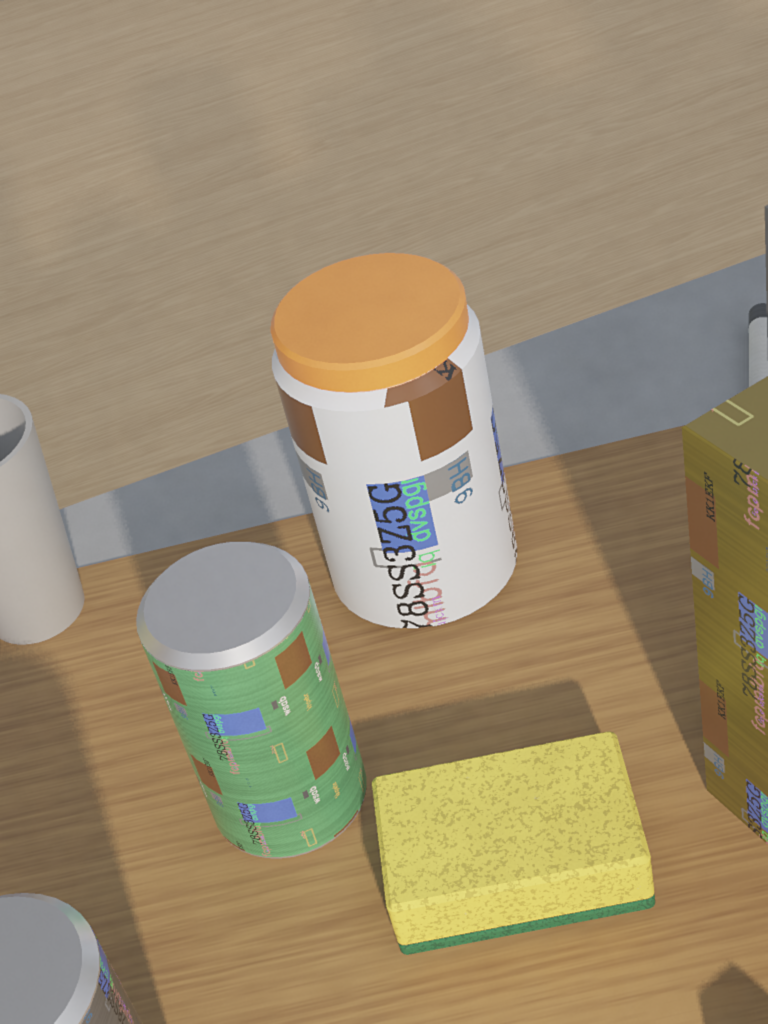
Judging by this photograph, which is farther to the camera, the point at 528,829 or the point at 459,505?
the point at 459,505

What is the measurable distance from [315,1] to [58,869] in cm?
283.4

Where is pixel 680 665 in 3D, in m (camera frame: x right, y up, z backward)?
(0.128, -0.066, -0.668)

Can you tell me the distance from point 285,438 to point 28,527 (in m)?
0.178

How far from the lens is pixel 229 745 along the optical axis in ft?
1.900

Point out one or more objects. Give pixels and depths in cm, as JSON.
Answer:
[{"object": "jar", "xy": [396, 437], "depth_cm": 63.1}, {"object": "sponge", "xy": [511, 843], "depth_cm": 57.7}]

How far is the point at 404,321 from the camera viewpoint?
2.062ft

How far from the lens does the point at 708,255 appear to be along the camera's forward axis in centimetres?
227.1

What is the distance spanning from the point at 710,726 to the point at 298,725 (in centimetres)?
15.5

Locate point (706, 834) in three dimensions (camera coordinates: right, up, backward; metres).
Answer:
(0.125, -0.125, -0.602)

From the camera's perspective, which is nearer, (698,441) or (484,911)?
(698,441)

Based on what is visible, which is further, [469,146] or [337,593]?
[469,146]

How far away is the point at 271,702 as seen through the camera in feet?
1.862

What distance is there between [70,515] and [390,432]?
10.24 inches

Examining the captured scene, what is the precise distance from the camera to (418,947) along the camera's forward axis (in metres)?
0.582

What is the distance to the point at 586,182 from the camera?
2.484m

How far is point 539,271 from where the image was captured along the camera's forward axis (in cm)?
231.9

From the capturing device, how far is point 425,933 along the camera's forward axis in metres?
0.577
